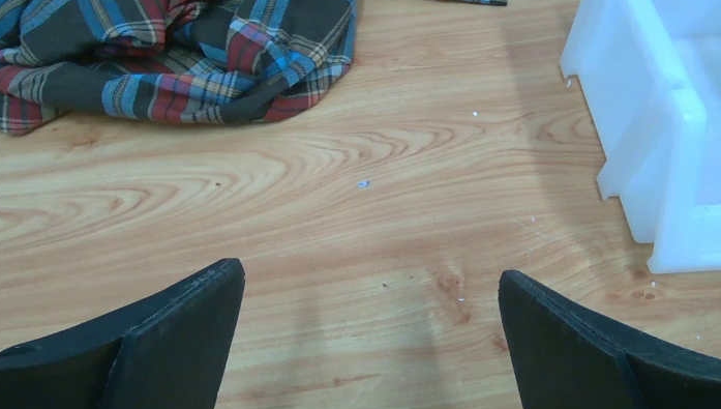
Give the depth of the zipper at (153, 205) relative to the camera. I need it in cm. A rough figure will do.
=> No zipper in view
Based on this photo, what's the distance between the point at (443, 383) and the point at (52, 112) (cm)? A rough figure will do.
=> 30
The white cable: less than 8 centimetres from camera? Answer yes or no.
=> Not in the image
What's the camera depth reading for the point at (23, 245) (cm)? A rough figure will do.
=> 26
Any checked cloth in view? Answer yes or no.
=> Yes
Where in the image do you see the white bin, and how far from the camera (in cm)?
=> (651, 174), 19 centimetres
